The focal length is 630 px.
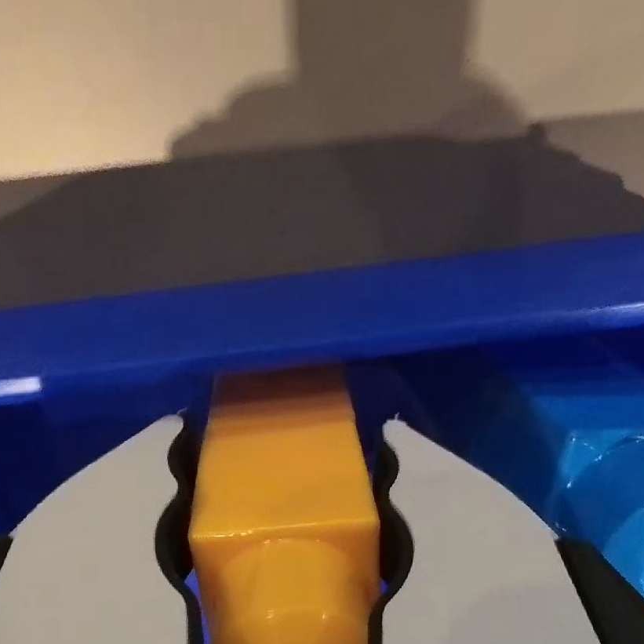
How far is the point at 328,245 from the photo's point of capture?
219 mm

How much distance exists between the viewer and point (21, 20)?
0.619ft

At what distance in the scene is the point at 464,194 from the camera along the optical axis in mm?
222

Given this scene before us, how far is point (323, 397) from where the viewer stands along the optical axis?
0.135 metres

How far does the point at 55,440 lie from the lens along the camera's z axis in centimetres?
21.4

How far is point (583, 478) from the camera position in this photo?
0.387 feet

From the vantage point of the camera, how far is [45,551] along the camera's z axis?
0.082m

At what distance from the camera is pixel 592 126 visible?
0.222m

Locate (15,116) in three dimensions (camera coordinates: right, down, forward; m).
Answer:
(-0.088, -0.054, 0.194)

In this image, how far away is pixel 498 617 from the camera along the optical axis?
0.074 meters
